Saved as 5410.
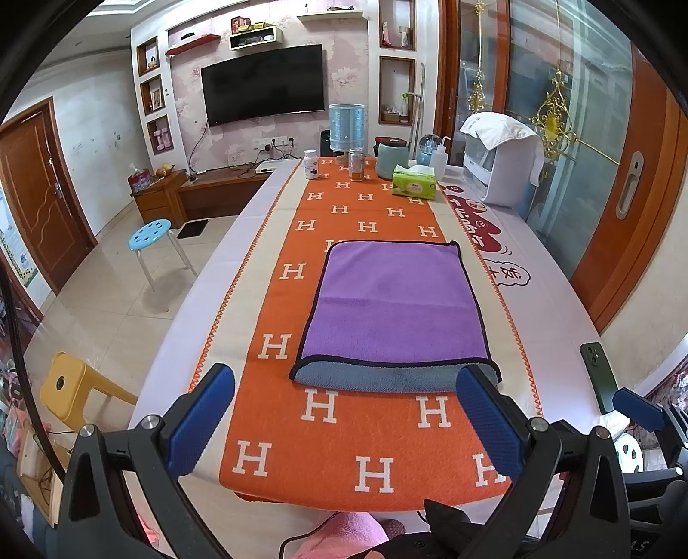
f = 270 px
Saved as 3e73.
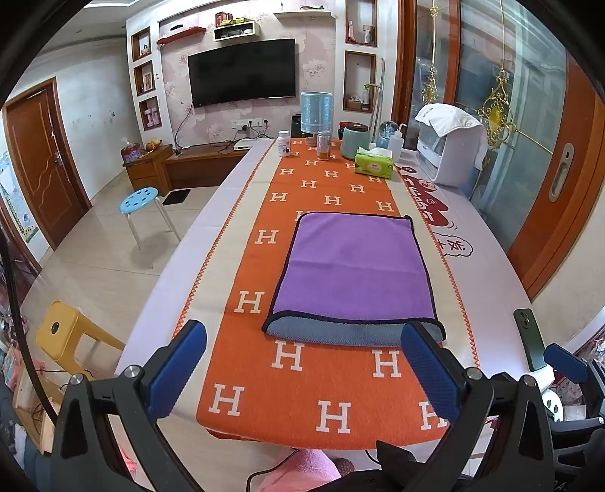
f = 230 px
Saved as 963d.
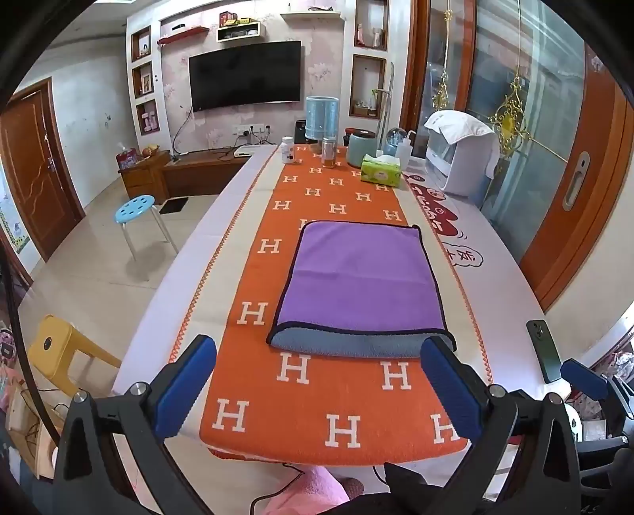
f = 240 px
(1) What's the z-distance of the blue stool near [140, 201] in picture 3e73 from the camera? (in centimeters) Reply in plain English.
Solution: The blue stool near [140, 201] in picture 3e73 lies at roughly 124.0 centimetres from the camera.
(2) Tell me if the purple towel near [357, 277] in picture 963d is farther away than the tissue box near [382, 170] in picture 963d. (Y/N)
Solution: N
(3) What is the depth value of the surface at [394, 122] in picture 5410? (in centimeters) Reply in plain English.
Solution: The range from the camera to the surface at [394, 122] in picture 5410 is 188.9 centimetres.
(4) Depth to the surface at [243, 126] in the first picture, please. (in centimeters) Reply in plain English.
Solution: The picture puts the surface at [243, 126] in the first picture at a depth of 197.4 centimetres.
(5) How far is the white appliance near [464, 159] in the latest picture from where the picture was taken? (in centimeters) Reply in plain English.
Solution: Seen from the camera, the white appliance near [464, 159] in the latest picture lies at a depth of 64.9 centimetres.
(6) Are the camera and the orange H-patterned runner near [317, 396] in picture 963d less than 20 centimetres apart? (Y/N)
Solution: N
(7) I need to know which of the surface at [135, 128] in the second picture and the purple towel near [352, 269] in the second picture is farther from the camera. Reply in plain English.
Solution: Between the surface at [135, 128] in the second picture and the purple towel near [352, 269] in the second picture, the more distant from the lens is the surface at [135, 128] in the second picture.
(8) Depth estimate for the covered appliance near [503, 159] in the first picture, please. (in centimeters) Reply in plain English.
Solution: Along the camera's viewing axis, the covered appliance near [503, 159] in the first picture is 61.2 centimetres out.
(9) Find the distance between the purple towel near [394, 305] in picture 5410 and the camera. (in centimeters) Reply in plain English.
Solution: In camera coordinates, the purple towel near [394, 305] in picture 5410 has a depth of 43.9 centimetres.
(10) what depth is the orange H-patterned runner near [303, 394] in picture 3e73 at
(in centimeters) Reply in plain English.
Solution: Looking through the camera, the orange H-patterned runner near [303, 394] in picture 3e73 is about 28.2 centimetres away.
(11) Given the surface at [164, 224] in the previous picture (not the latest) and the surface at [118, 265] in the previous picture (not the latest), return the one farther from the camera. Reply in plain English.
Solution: Checking the surface at [164, 224] in the previous picture (not the latest) against the surface at [118, 265] in the previous picture (not the latest), the farther from the camera turns out to be the surface at [164, 224] in the previous picture (not the latest).
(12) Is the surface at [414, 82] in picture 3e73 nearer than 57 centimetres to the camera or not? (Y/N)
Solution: N
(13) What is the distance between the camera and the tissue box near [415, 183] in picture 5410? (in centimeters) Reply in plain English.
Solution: Relative to the camera, the tissue box near [415, 183] in picture 5410 sits at a depth of 71.5 centimetres.
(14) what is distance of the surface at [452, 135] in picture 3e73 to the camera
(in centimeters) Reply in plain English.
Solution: Relative to the camera, the surface at [452, 135] in picture 3e73 sits at a depth of 57.6 centimetres.
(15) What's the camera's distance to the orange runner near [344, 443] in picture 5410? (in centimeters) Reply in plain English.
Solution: The distance between the lens and the orange runner near [344, 443] in picture 5410 is 28.5 centimetres.
